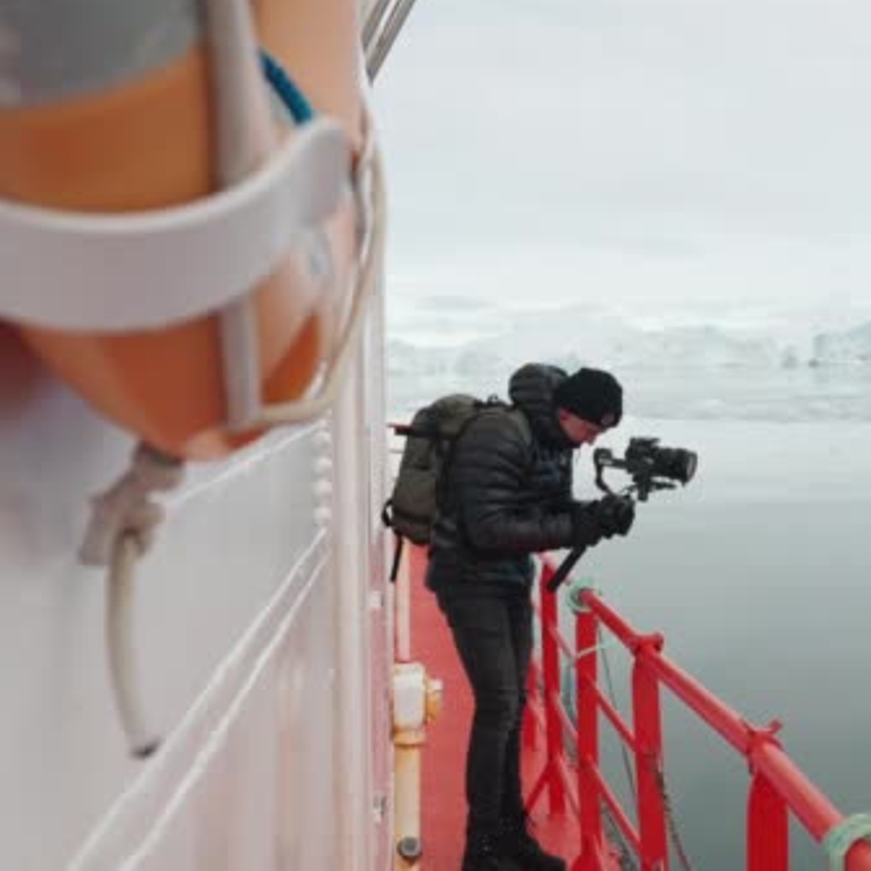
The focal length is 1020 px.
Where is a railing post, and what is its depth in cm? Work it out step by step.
Location: (553, 698)
Edge pixels: (548, 563), (558, 815)
Size in the image = sqrt((558 - 548)^2 + (815 - 563)^2) = 252 px
True size ≈ 104.3 cm
Depth = focal length * true size / size in the image = 1020 * 104.3 / 252 = 422.2 cm
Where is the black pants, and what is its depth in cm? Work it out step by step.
Location: (493, 698)
Edge pixels: (491, 594), (493, 833)
Size in the image = sqrt((493 - 491)^2 + (833 - 594)^2) = 239 px
True size ≈ 71.1 cm
Depth = focal length * true size / size in the image = 1020 * 71.1 / 239 = 303.4 cm
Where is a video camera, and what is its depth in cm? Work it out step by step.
Location: (641, 475)
Edge pixels: (548, 579), (675, 447)
Size in the image = sqrt((675 - 548)^2 + (579 - 447)^2) = 183 px
True size ≈ 58.0 cm
Depth = focal length * true size / size in the image = 1020 * 58.0 / 183 = 323.3 cm
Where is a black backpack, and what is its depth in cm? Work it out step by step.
Location: (431, 465)
Edge pixels: (392, 579), (467, 395)
Size in the image = sqrt((467 - 392)^2 + (579 - 395)^2) = 199 px
True size ≈ 59.4 cm
Depth = focal length * true size / size in the image = 1020 * 59.4 / 199 = 304.5 cm
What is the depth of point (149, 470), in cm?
98.1
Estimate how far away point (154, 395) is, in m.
0.906
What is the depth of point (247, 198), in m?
0.840
